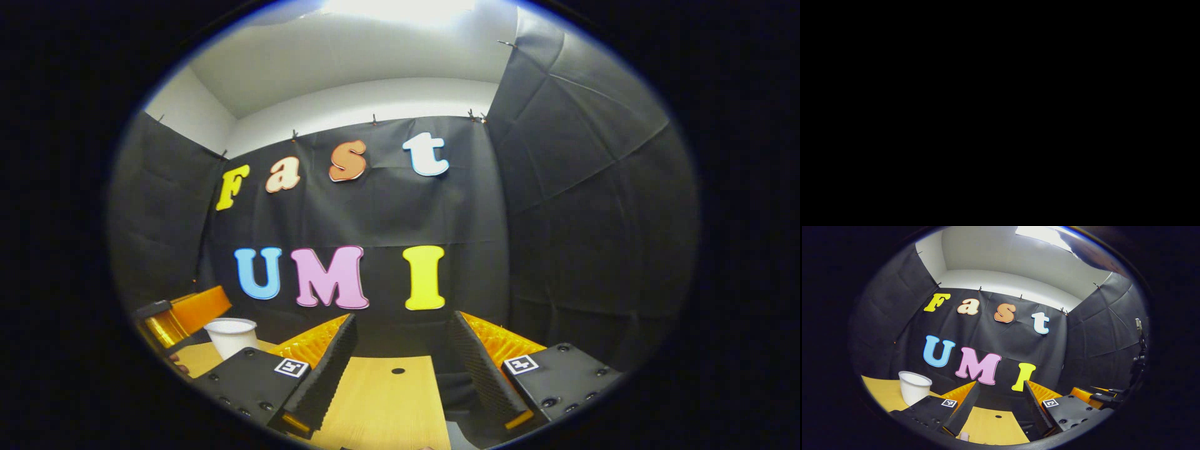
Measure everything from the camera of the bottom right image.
| the spot at [1062, 404] distance to camera | 51mm |
| range to the spot at [1048, 404] | 56mm |
| distance between the spot at [1053, 405] and the spot at [1048, 404] | 4mm |
| the spot at [1053, 405] range from camera | 53mm |
